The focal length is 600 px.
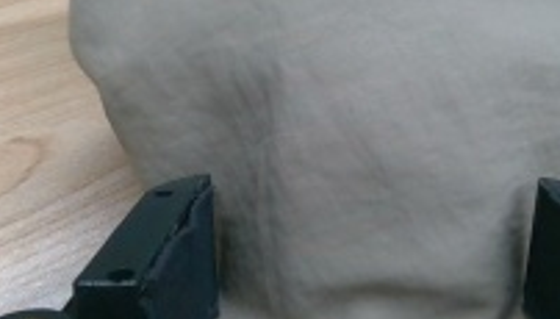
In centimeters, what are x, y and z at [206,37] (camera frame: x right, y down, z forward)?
(-1.1, -1.9, 9.6)

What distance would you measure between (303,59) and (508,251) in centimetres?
4.4

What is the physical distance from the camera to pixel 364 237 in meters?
0.090

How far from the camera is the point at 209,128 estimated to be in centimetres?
9.6

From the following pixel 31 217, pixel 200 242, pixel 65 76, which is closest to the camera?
pixel 200 242

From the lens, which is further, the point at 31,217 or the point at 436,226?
the point at 31,217

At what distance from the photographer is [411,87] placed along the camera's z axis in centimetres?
9.5

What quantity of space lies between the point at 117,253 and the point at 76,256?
62mm

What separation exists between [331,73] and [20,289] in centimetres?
8.1

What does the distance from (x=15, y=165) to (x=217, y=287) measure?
7.3 cm

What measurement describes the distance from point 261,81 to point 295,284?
0.103ft

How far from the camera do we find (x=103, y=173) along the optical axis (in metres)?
0.146

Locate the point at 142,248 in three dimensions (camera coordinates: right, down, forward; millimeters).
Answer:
(-17, 11, 77)

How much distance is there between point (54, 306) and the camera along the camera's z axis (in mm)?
125

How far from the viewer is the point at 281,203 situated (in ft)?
0.302

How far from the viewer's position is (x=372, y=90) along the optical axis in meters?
0.094

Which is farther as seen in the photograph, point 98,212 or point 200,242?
point 98,212

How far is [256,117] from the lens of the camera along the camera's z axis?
9.4 centimetres

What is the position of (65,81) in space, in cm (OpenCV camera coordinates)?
(-5.6, -2.0, 16.1)

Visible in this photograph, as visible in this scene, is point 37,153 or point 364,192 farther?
point 37,153

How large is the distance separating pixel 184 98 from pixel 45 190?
0.062 m

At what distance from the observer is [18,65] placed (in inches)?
6.40

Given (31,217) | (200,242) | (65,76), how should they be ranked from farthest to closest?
1. (65,76)
2. (31,217)
3. (200,242)
